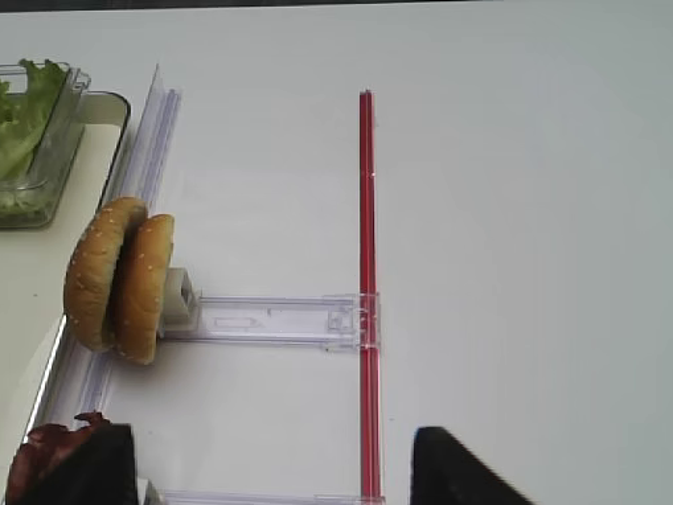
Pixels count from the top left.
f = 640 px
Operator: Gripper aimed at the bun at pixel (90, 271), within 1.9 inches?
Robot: no
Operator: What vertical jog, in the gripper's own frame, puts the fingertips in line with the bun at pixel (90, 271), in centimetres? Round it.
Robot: It's 3 centimetres down.
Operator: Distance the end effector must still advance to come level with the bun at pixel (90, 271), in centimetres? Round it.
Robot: About 21 centimetres, forward only.
